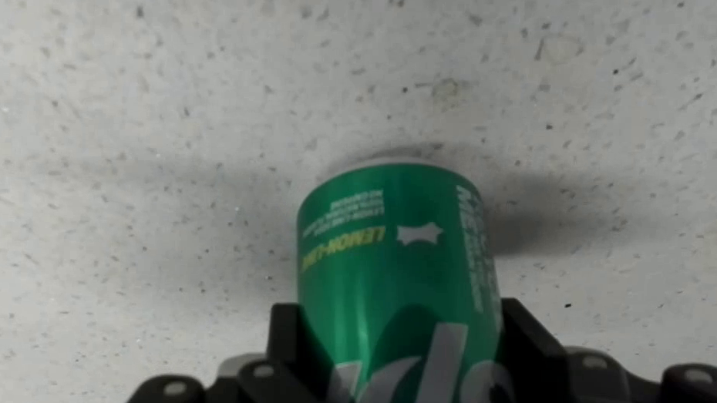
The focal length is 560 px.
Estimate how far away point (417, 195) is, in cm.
14.8
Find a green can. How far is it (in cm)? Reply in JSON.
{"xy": [397, 283], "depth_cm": 13.8}
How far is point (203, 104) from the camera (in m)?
0.153
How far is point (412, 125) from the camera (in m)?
0.161
